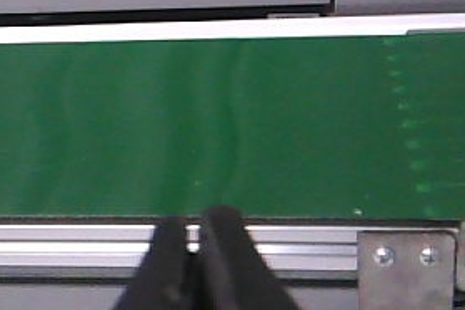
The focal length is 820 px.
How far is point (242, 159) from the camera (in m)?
0.334
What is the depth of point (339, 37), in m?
0.419
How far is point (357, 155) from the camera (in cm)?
32.7
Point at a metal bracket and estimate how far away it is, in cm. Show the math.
Pixel: (404, 265)
Edge pixels: (359, 303), (452, 303)
Size in pixels = 452 - 359 = 93 px
True size ~ 3.3 cm
Distance = focal length * true size / size in pixels = 820 * 3.3 / 93 = 29.1 cm
